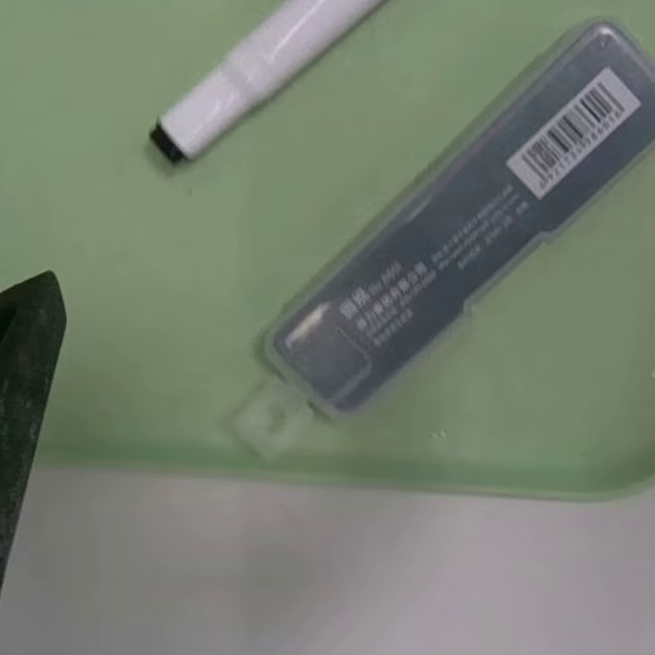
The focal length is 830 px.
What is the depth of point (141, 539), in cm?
27.4
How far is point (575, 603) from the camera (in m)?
0.263
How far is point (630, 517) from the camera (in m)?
0.253
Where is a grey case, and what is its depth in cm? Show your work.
Location: (473, 216)
Edges: (288, 381), (647, 55)
Apparent size = √((647 - 288)² + (381 - 55)²) = 485 px
True size ≈ 12.7 cm
Distance = focal length × true size / apparent size = 830 × 12.7 / 485 = 21.7 cm
